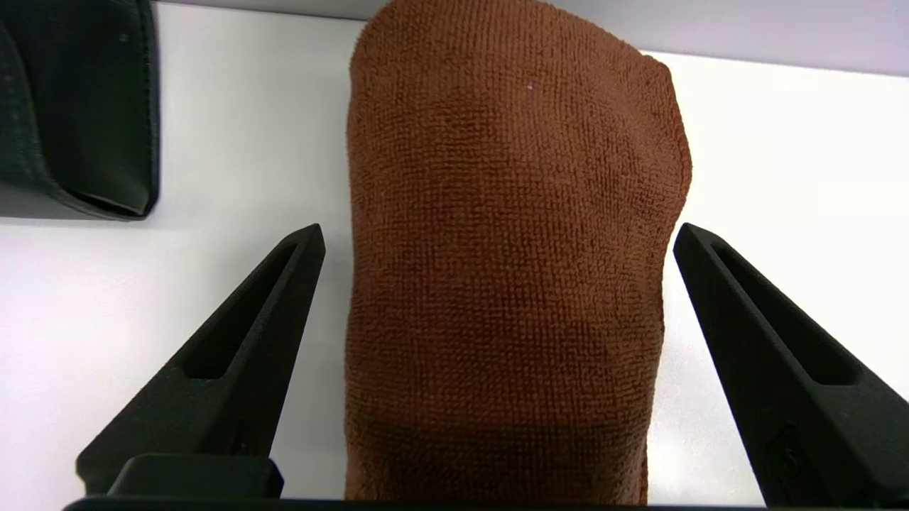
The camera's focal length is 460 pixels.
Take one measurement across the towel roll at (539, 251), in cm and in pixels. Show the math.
Physical size ≈ 6.9 cm
Edges: (353, 249), (664, 253)
Apparent size = sqrt((664 - 353)^2 + (253 - 249)^2) = 311 px
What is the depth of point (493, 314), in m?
0.084
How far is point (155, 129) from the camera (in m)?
0.146
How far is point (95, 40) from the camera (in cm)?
13.2
